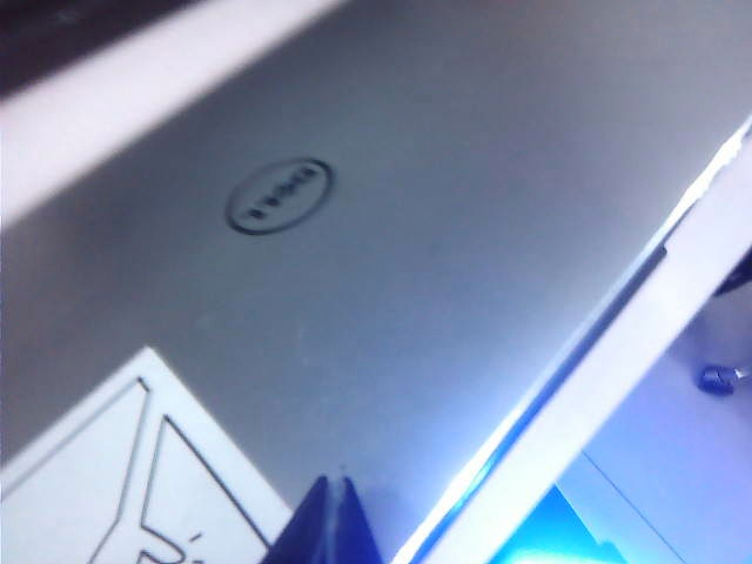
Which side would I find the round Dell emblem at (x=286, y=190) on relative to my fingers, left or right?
left

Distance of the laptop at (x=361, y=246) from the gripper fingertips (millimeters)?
88 mm

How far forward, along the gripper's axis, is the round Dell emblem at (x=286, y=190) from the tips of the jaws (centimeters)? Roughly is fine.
12 cm

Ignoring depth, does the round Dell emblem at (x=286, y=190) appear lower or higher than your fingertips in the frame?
higher

